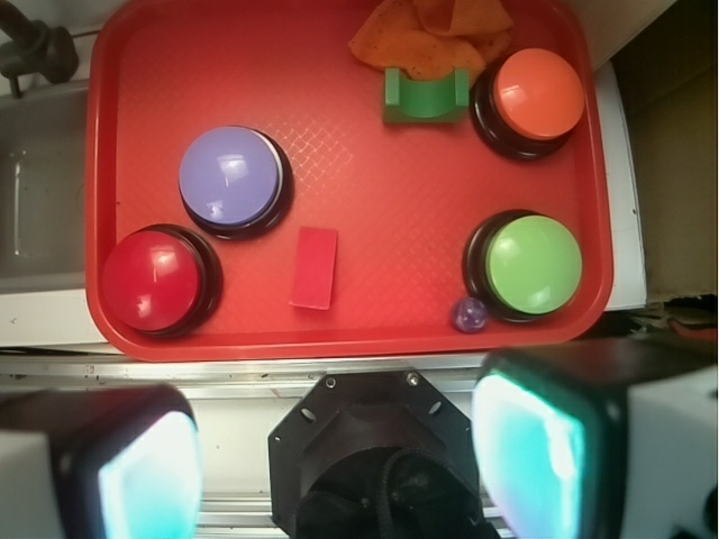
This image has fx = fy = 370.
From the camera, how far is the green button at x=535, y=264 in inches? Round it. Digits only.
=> 10
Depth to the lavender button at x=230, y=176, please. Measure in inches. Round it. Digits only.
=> 10
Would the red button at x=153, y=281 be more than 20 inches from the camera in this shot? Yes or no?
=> no
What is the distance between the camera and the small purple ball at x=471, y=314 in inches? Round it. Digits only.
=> 11
